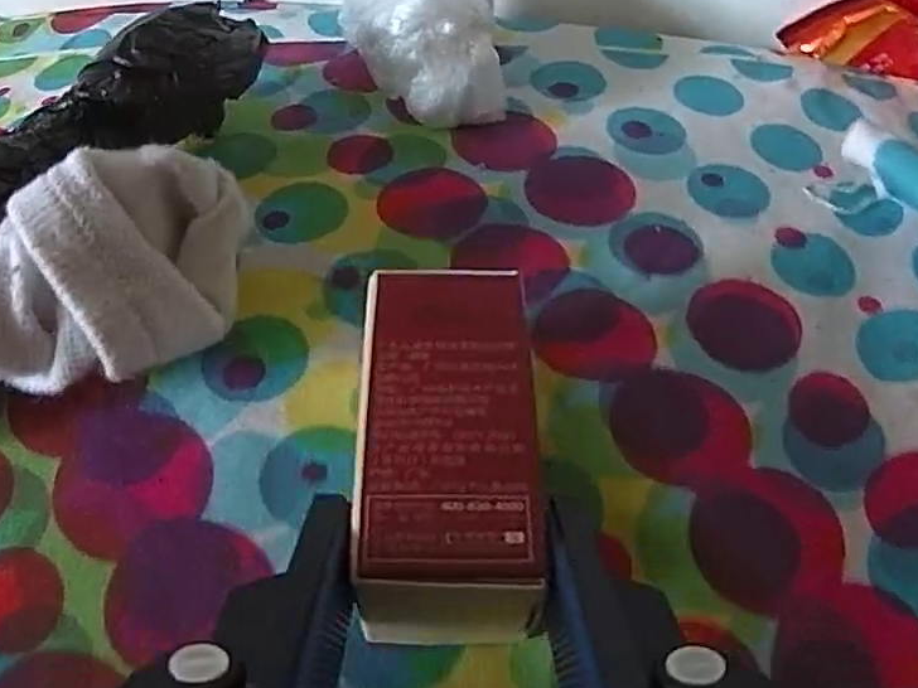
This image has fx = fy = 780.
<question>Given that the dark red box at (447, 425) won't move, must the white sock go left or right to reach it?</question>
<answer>Right.</answer>
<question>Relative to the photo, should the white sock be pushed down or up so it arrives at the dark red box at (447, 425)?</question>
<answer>Down.</answer>
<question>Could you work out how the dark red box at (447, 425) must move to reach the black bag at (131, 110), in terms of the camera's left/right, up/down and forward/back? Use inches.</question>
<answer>3.1 in left, 2.6 in up and 2.5 in forward.</answer>
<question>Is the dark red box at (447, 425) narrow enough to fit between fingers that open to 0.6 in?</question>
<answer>No.</answer>
